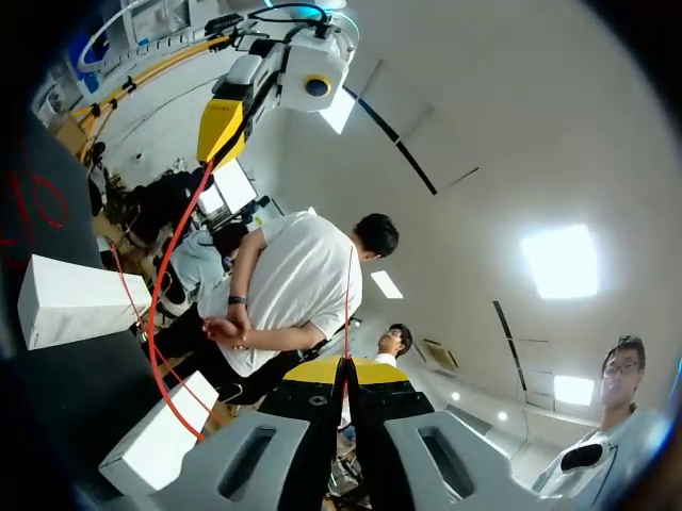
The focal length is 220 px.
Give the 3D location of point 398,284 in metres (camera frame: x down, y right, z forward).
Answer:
(0.391, 0.811, 3.503)

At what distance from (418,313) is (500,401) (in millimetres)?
2361

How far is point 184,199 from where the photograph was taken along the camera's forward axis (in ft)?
3.94

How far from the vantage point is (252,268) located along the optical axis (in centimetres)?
75.6

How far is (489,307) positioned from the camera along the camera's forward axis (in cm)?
203.6

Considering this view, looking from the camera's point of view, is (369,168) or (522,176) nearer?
(522,176)

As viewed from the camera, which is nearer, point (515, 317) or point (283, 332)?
point (283, 332)

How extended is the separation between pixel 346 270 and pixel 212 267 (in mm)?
787

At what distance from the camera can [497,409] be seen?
9.236 feet

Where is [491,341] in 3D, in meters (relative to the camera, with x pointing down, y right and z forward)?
(1.013, 1.809, 2.252)

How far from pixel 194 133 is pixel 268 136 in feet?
4.80

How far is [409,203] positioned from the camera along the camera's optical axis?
224.9 centimetres

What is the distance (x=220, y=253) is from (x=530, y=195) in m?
2.03

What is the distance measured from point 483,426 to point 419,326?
10.219 ft

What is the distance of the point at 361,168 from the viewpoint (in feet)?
8.27

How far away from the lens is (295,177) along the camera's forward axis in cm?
438.5

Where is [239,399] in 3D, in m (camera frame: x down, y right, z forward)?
(0.861, -0.665, 1.073)

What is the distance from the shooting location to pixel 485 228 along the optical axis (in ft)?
5.30

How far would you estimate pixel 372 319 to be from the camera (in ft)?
16.10

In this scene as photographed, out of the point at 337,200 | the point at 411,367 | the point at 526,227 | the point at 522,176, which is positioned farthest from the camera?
the point at 411,367

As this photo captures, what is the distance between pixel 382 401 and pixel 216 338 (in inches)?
29.48

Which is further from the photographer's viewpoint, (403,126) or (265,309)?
(403,126)

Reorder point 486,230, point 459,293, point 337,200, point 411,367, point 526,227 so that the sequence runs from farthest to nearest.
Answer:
point 411,367 > point 337,200 > point 459,293 > point 486,230 > point 526,227
